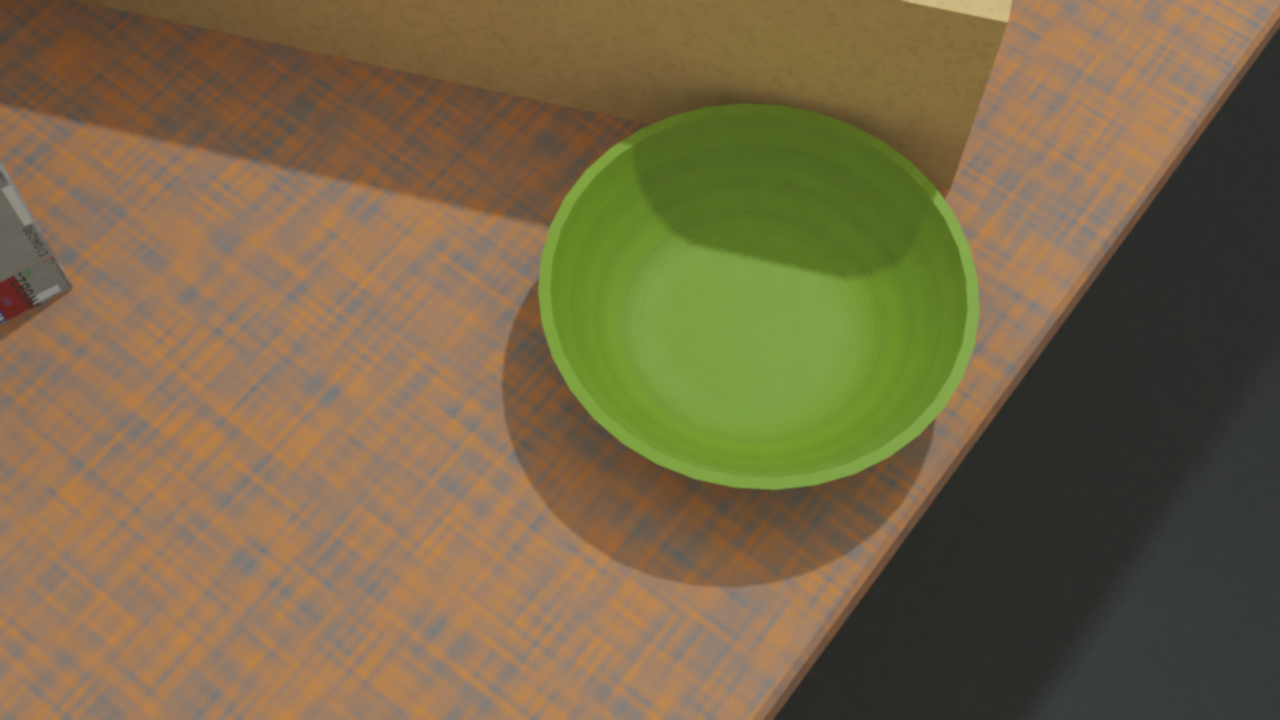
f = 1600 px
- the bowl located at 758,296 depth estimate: 437 millimeters
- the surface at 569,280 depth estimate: 421 millimeters
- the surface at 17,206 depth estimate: 401 millimeters
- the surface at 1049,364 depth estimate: 1286 millimeters
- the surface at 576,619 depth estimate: 400 millimeters
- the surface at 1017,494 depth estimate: 1236 millimeters
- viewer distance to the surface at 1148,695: 1167 millimeters
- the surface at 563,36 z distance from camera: 440 millimeters
